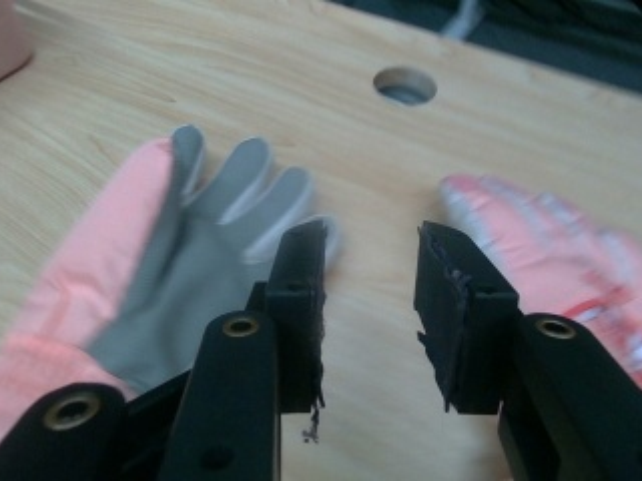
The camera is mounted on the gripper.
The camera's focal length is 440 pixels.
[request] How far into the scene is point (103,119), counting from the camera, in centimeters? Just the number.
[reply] 30.2
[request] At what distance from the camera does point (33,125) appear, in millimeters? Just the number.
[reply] 296
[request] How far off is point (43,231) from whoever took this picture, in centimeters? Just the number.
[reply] 24.6
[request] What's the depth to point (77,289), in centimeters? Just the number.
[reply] 20.3
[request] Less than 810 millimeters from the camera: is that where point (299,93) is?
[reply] Yep
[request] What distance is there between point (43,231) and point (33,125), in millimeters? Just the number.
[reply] 96
